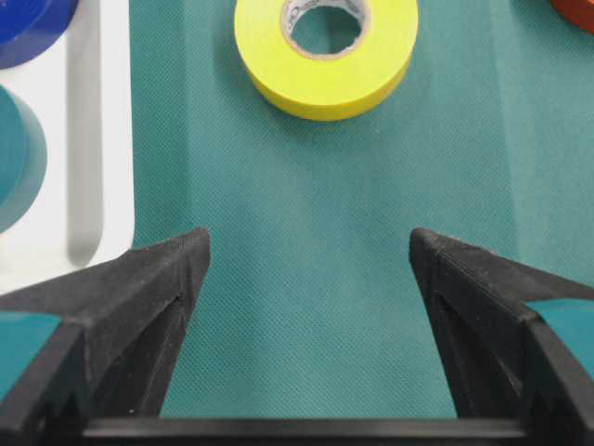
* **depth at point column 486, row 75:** 25 centimeters
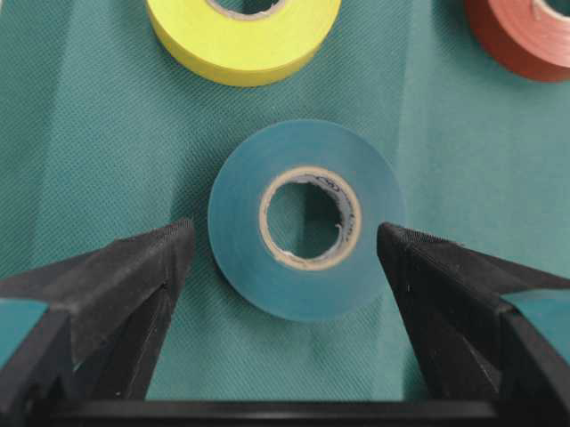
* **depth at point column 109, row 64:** 21 centimeters
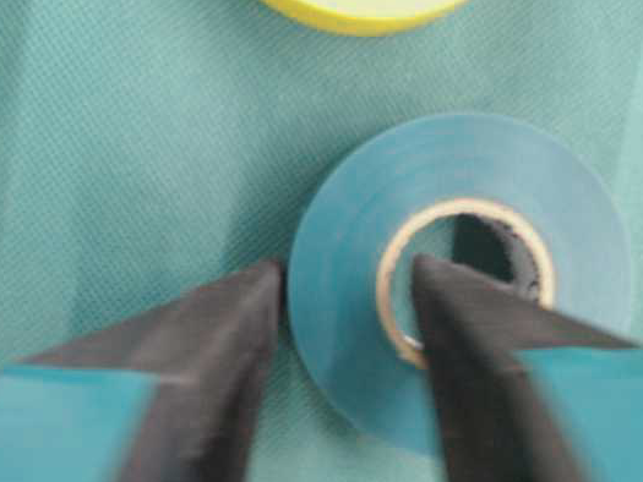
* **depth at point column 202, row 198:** 17 centimeters
